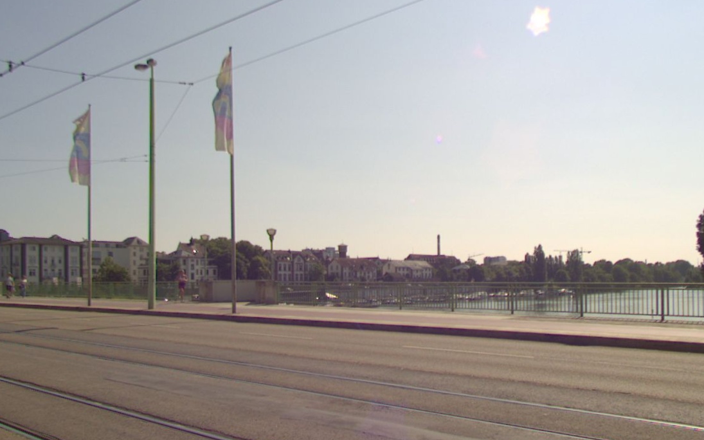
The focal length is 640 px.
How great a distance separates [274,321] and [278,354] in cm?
1027

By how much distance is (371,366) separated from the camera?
9517mm

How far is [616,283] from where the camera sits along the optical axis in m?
19.0

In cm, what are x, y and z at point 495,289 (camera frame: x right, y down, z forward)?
(496, 236, 2192)

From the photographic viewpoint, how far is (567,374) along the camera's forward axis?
30.6 ft

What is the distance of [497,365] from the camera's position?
10.6 metres

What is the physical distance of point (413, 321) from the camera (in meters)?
19.5

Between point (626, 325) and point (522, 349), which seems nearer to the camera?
point (522, 349)

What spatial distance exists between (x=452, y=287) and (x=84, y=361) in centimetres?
1466

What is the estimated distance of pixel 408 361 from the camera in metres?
11.2

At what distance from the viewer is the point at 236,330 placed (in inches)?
752

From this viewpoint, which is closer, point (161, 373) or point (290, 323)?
point (161, 373)

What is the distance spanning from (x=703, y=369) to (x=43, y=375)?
1012 centimetres

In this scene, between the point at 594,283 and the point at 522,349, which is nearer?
the point at 522,349

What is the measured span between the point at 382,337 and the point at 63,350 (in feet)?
24.3

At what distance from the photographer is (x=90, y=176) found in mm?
33272

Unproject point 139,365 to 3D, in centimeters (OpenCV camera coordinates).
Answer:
(-346, 230, 1045)

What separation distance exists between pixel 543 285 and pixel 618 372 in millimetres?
11334

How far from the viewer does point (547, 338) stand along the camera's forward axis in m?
14.9

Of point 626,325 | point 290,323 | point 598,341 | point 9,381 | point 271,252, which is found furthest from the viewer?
point 271,252

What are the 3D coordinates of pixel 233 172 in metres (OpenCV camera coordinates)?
(-4.51, -1.74, 24.75)

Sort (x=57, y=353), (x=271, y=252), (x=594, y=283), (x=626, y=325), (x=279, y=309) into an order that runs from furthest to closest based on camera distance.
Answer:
(x=271, y=252)
(x=279, y=309)
(x=594, y=283)
(x=626, y=325)
(x=57, y=353)

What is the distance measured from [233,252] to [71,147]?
12837 millimetres
